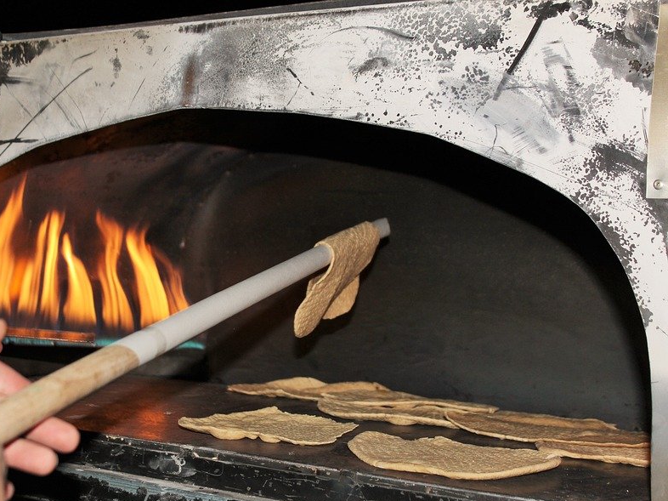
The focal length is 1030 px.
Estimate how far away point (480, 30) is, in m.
1.03
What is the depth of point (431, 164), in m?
1.55
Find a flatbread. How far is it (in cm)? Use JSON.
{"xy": [448, 457], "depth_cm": 113.5}
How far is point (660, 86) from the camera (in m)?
0.98
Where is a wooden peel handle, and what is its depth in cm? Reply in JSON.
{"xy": [147, 344], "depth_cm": 94.5}
